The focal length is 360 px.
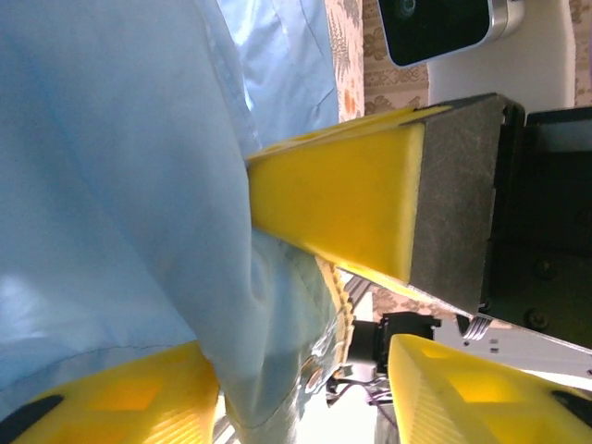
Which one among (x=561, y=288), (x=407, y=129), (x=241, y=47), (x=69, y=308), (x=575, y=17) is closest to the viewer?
(x=407, y=129)

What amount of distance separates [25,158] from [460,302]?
0.161m

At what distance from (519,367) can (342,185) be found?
16.94 inches

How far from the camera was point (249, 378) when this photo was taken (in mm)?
80

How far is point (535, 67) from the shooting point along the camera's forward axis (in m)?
0.118

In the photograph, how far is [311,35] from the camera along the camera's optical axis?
1.074ft

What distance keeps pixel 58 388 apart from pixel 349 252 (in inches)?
2.49

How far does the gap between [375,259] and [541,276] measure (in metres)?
0.059

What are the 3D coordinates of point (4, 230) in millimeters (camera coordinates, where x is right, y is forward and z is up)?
(-110, 133, -3)

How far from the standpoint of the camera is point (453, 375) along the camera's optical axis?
0.232 ft

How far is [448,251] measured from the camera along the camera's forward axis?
0.086 metres

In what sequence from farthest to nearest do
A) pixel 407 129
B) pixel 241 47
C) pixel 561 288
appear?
pixel 241 47 > pixel 561 288 > pixel 407 129

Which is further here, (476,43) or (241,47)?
(241,47)

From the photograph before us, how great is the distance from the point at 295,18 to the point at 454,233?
11.66 inches

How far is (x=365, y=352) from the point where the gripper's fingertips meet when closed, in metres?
0.420

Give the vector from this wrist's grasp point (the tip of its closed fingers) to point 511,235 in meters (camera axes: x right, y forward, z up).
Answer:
(0.063, 0.016, 0.030)

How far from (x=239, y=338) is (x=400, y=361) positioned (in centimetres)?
3.8

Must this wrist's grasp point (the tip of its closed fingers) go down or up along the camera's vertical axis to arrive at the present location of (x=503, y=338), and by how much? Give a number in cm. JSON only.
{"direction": "down", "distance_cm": 9.9}

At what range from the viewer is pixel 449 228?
85 mm

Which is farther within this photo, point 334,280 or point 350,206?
point 334,280

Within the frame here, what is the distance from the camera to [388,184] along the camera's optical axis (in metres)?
0.076

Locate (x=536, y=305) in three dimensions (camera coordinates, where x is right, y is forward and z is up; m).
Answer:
(0.068, 0.102, -0.024)

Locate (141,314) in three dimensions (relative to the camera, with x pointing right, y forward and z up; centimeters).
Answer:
(-8.1, 18.4, -4.7)

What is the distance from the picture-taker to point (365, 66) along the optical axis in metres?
0.770

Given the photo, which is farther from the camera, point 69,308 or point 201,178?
point 69,308

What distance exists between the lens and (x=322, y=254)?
8.5 centimetres

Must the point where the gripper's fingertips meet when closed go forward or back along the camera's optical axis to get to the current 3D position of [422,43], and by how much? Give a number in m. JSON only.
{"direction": "forward", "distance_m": 0.039}
